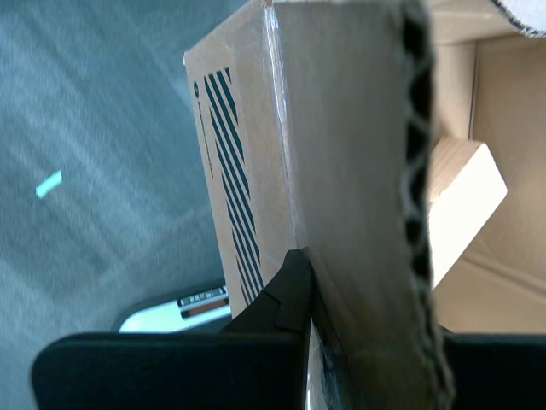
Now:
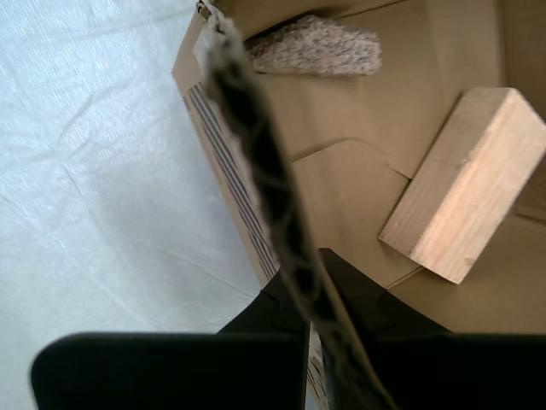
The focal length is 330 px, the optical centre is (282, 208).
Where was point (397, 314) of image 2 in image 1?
on the gripper
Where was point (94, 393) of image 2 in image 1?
on the gripper
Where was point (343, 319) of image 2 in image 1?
on the gripper
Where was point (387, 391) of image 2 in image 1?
on the gripper
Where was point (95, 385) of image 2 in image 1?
on the gripper
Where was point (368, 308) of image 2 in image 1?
on the gripper
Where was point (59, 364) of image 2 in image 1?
on the gripper
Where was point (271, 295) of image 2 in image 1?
on the gripper
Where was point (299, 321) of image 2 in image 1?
on the gripper
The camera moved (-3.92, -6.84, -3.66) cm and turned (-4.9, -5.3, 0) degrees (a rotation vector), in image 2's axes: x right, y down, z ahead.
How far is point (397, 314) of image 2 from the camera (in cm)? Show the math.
Same point in image 1: it moves with the camera, so can't triangulate
Depth ~ 6.1 cm
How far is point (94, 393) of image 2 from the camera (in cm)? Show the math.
Same point in image 1: it moves with the camera, so can't triangulate
Depth ~ 3.2 cm
